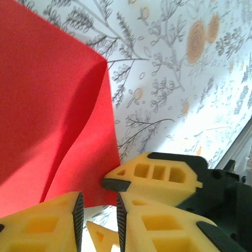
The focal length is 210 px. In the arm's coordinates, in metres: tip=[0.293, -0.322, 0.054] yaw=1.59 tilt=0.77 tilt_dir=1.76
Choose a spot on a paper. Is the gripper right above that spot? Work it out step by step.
Paper: pixel (5, 105)
Going straight down, the gripper lands at: (55, 170)
Gap right in the picture ≈ -0.022 m
Gap up in the picture ≈ 0.042 m
Picture right, in the arm's axes = (cos(yaw), sin(yaw)) = (cos(1.59), sin(1.59)) = (-0.019, 1.000)
Picture up, in the arm's axes = (-sin(yaw), cos(yaw)) = (-1.000, -0.019)
Move = gap right × picture right + gap up × picture up = -0.022 × (-0.019, 1.000) + 0.042 × (-1.000, -0.019) = (-0.042, -0.023) m
Goal = tip + move = (0.293, -0.322) + (-0.042, -0.023) = (0.251, -0.345) m
Distance to move = √((-0.042)² + (-0.023)²) = 0.048 m
Lined up (within 0.02 m)? 0.048 ≥ 0.02, so no
